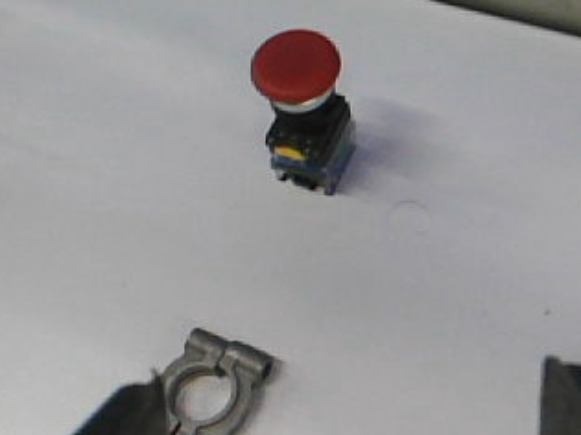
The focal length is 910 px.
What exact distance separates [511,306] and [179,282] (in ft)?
0.485

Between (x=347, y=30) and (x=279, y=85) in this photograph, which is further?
(x=347, y=30)

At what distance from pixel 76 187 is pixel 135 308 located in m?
0.077

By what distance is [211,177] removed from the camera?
17.39 inches

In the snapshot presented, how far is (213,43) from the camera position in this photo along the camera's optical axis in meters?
0.486

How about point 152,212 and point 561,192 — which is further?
point 152,212

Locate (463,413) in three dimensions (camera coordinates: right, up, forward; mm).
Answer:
(70, -79, 365)

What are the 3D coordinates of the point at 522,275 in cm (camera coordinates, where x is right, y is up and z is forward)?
(10.1, -2.5, 39.1)

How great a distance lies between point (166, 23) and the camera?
0.500m

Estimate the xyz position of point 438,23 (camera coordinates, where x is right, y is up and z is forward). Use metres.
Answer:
(0.077, 0.102, 0.470)

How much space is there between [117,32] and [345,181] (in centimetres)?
16.4

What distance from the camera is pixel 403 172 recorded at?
42.7 centimetres

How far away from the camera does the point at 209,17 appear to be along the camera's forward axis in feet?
1.630

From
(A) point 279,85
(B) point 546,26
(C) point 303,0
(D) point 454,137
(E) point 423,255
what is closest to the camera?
(A) point 279,85

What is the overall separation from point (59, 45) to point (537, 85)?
25.7 centimetres

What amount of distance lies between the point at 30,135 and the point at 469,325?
244 mm

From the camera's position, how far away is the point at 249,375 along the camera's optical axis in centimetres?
37.6

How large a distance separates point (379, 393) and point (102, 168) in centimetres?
18.1

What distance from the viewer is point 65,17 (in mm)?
513

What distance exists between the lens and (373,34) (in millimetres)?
473

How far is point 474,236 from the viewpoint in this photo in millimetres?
404

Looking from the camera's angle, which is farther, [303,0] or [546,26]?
[303,0]

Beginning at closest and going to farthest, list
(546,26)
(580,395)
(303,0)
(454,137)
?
(580,395)
(454,137)
(546,26)
(303,0)
